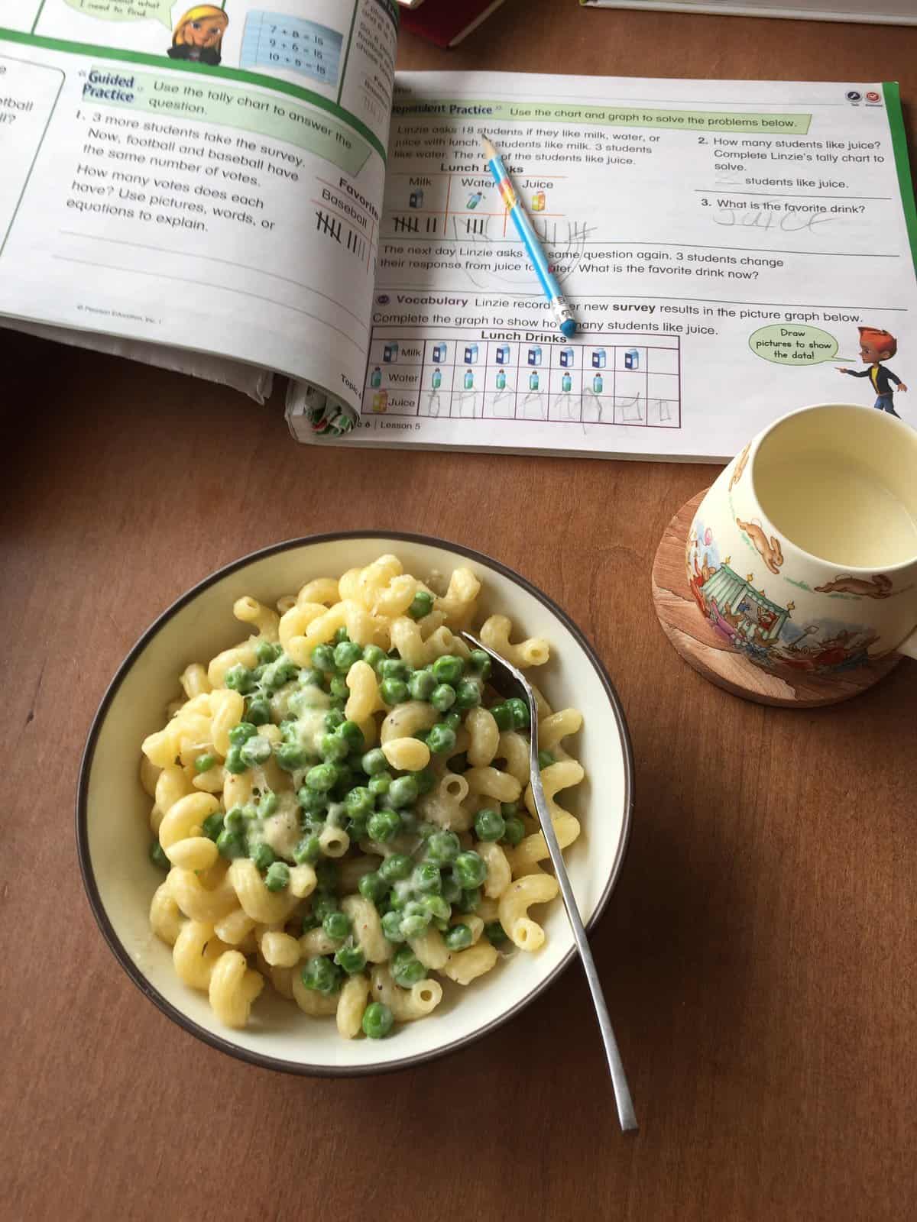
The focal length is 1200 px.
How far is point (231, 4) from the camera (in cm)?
50.9
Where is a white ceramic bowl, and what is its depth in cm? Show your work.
Location: (131, 806)
Opposite edges: (82, 845), (630, 757)
Apparent span = sqrt((630 - 82)^2 + (845 - 757)^2) = 555 px
Physical span: about 17.4 cm
Depth = focal length * physical span / apparent span = 1200 * 17.4 / 555 = 37.6 cm
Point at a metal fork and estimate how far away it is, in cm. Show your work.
Location: (565, 889)
Opposite edges: (466, 632), (635, 1130)
Apparent span = sqrt((635 - 466)^2 + (1130 - 632)^2) = 526 px
Physical span: about 15.1 cm
Depth = focal length * physical span / apparent span = 1200 * 15.1 / 526 = 34.4 cm
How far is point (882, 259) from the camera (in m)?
0.517
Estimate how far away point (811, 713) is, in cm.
43.7
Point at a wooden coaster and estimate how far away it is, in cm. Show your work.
Location: (719, 651)
Opposite edges: (653, 574), (837, 702)
Apparent span = sqrt((837 - 653)^2 + (702 - 574)^2) = 224 px
Physical span: about 8.0 cm
Depth = focal length * physical span / apparent span = 1200 * 8.0 / 224 = 42.9 cm
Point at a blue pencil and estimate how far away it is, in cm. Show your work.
Location: (531, 241)
Opposite edges: (484, 136), (572, 334)
Apparent span = sqrt((572 - 484)^2 + (334 - 136)^2) = 217 px
Physical span: about 9.3 cm
Depth = focal length * physical span / apparent span = 1200 * 9.3 / 217 = 51.4 cm
